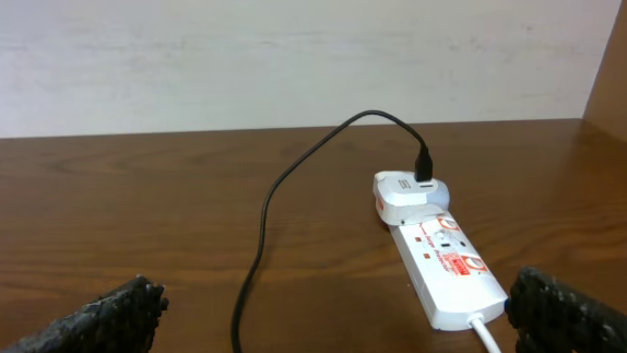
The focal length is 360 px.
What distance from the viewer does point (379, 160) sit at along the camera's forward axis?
0.52 metres

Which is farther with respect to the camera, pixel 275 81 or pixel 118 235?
pixel 275 81

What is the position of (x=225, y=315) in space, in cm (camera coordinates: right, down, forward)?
(-7.2, 11.4, 29.2)

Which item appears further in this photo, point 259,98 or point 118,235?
point 259,98

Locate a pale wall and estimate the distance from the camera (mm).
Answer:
(306,48), 562 mm

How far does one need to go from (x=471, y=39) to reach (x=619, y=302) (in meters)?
0.43

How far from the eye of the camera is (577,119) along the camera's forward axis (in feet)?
2.15

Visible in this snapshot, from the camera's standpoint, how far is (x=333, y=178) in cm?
48.0

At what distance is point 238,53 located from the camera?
0.56 meters

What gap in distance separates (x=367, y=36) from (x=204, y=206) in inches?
14.22

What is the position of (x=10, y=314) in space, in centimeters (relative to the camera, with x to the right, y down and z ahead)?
(-25.0, 11.4, 29.7)

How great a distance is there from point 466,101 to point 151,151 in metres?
0.54

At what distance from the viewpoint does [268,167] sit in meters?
0.51

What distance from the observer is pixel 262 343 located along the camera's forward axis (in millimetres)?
270

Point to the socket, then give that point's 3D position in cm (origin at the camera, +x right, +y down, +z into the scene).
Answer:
(441, 260), at (11.2, 7.3, 30.4)

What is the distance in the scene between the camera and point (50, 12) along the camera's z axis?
0.51 m

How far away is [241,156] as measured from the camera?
0.54 m

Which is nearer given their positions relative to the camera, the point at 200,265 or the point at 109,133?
the point at 200,265

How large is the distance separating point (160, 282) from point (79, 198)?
20.4cm
